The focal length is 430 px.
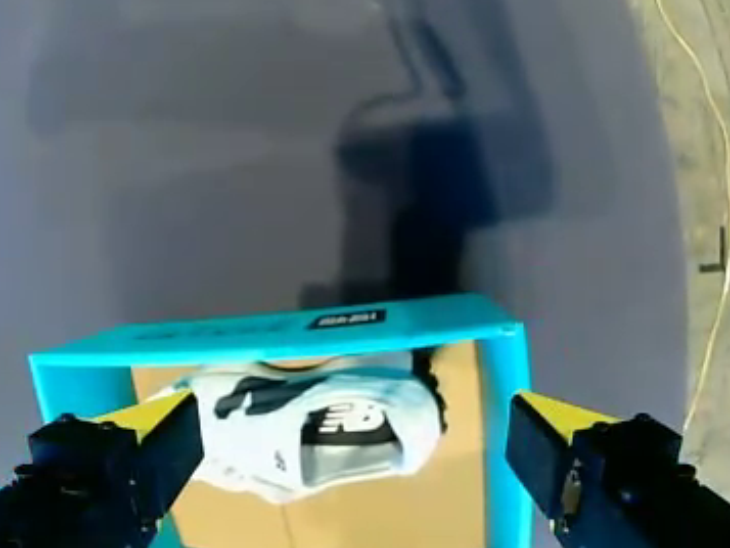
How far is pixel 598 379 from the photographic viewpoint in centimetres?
37.5

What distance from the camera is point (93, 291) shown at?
41.3 cm

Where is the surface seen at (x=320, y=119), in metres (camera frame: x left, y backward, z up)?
(0.041, -0.380, 0.142)

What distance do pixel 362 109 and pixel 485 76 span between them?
0.397 feet

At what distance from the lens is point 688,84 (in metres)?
1.027

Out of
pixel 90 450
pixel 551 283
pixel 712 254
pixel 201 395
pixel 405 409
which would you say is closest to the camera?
pixel 90 450

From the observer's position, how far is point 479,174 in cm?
37.1

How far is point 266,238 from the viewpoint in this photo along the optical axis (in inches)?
15.41

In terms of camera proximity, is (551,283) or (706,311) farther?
(706,311)

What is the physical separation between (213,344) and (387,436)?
0.161 meters

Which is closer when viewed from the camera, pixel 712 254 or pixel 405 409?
pixel 405 409

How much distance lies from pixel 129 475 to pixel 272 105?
1.222 feet

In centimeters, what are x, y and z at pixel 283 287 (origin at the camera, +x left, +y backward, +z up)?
(7.5, -39.3, -1.3)

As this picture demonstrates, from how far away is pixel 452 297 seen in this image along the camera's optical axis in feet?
1.191

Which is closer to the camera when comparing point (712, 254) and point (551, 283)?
point (551, 283)

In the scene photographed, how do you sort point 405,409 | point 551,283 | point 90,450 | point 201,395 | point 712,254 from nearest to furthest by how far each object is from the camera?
point 90,450
point 405,409
point 201,395
point 551,283
point 712,254

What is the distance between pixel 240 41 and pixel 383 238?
0.247m

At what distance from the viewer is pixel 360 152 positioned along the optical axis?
0.379 metres

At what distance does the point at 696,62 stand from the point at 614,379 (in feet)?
4.432

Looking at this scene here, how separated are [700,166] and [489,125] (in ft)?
3.920

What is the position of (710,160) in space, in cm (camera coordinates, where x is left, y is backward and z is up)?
(-113.3, -104.2, 33.7)

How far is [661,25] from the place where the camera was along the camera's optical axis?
3.335 ft

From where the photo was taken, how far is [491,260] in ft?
1.234
